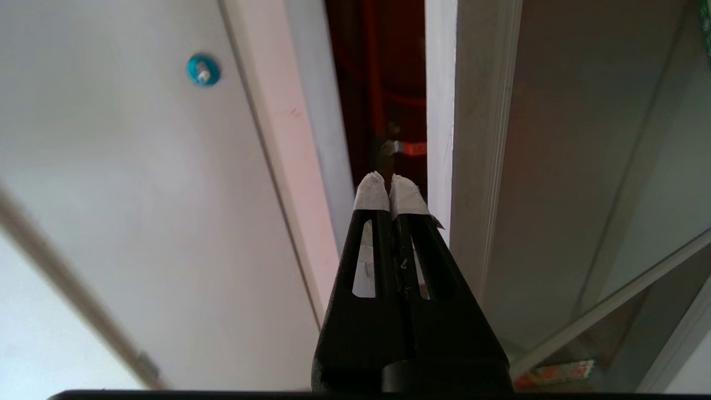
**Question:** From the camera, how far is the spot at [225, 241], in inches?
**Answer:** 29.3 in

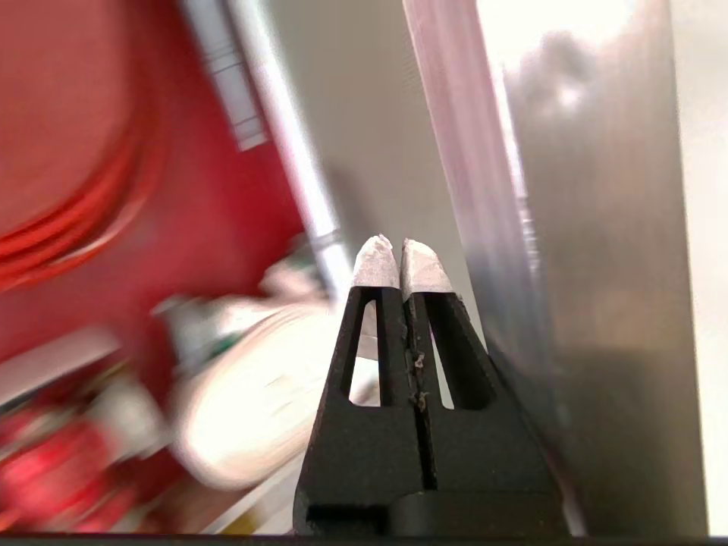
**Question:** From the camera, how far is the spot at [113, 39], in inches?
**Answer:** 18.9 in

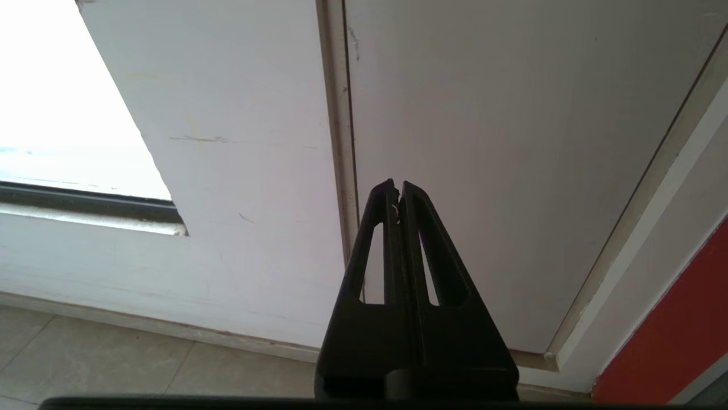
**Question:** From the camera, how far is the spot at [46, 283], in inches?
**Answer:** 49.6 in

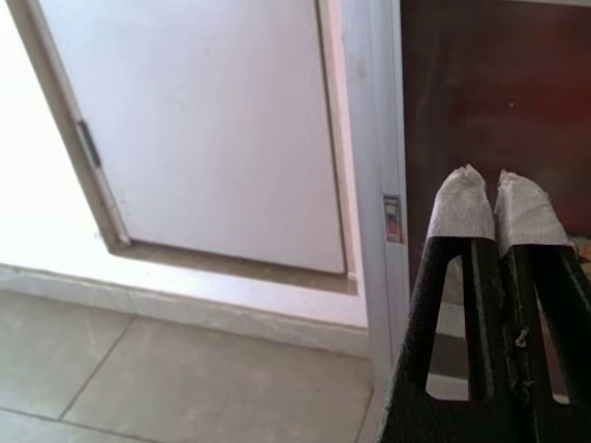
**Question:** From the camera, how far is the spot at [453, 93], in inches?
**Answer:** 30.6 in

